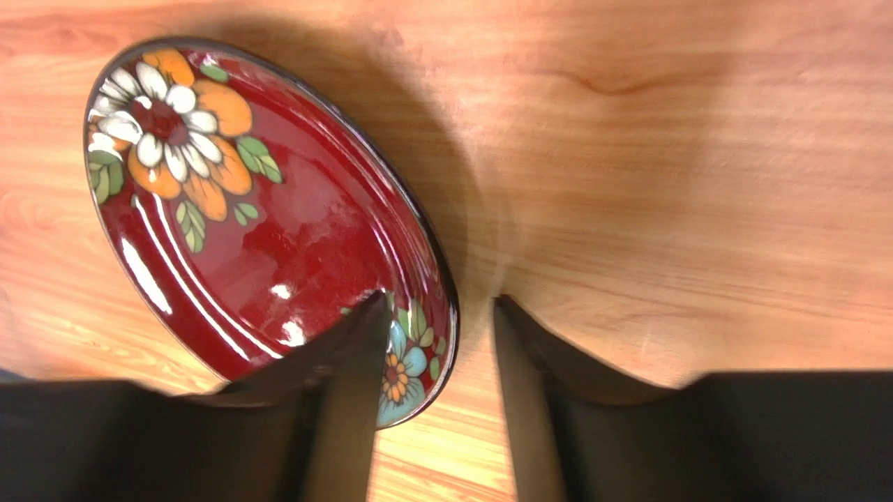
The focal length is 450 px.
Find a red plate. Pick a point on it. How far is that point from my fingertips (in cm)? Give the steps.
Where the fingertips would meet: pixel (438, 301), depth ≈ 14.9 cm
Red plate: pixel (263, 209), depth ≈ 16.3 cm
Forward = object depth - fingertip depth = 16.3 - 14.9 = 1.4 cm
Right of the fingertips ≈ -6.4 cm
Down from the fingertips ≈ -3.2 cm
Distance = √(forward² + right² + down²) = √(1.4² + (-6.4)² + (-3.2)²) = 7.3 cm
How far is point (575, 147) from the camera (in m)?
0.117
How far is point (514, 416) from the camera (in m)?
0.098
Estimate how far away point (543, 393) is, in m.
0.068
